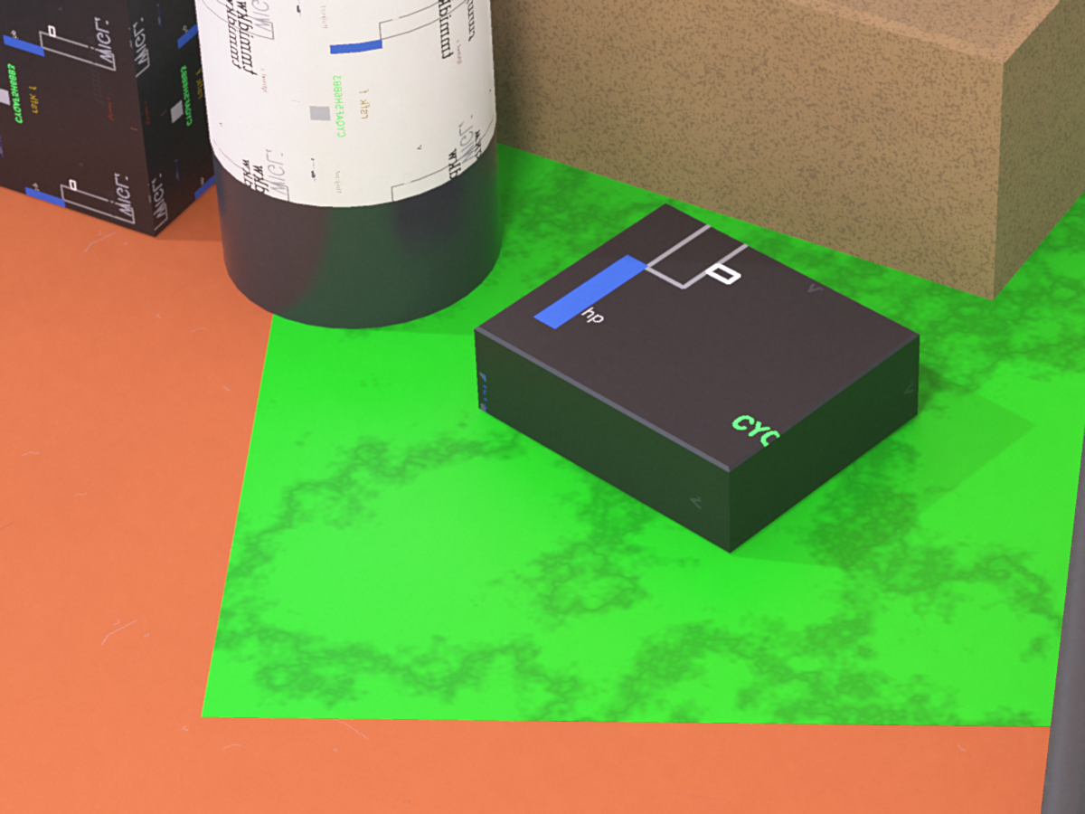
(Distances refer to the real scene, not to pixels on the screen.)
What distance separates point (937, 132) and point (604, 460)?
0.414ft

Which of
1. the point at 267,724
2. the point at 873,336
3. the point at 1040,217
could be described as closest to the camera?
the point at 267,724

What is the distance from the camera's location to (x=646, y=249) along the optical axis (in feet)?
3.34

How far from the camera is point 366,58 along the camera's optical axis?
98.9cm

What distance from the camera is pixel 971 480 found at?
98.4 cm

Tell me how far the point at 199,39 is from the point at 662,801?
0.28m

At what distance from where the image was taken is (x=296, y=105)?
999 millimetres

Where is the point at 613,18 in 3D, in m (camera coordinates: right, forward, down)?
(0.019, 1.057, -0.104)

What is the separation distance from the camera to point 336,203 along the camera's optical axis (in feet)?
3.33

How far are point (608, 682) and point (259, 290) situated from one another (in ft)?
0.58

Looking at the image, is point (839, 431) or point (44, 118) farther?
point (44, 118)

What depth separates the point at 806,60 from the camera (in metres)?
1.03

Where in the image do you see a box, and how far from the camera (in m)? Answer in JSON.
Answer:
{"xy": [697, 374], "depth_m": 0.977}

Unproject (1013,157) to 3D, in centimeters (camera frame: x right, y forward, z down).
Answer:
(12.2, 102.2, -6.5)

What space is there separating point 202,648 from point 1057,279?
10.17 inches

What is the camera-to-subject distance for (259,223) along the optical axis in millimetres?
1031

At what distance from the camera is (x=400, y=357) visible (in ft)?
3.38

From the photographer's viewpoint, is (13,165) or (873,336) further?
(13,165)
